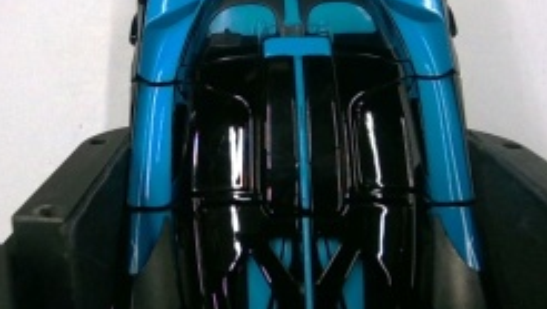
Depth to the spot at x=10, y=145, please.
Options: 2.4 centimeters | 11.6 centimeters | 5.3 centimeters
11.6 centimeters
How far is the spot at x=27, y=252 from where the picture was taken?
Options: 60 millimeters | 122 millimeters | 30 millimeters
60 millimeters
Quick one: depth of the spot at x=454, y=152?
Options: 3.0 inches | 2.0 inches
3.0 inches
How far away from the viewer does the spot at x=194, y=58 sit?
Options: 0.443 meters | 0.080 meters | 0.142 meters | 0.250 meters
0.080 meters
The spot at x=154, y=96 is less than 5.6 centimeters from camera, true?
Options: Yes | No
No
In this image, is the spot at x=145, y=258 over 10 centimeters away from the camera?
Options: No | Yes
No
